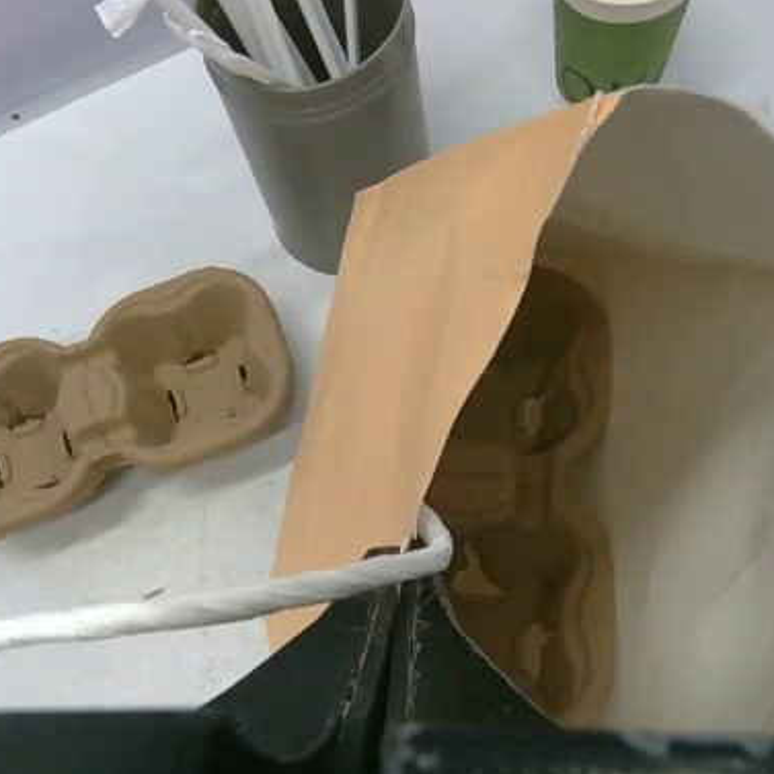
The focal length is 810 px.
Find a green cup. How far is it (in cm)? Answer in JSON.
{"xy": [621, 33], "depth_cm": 43.7}
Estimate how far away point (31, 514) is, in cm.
41.3
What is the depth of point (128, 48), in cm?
57.8
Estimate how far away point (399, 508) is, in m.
0.14
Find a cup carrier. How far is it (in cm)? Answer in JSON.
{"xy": [545, 473], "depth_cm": 29.5}
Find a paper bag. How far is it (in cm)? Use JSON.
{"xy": [744, 534], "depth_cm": 23.3}
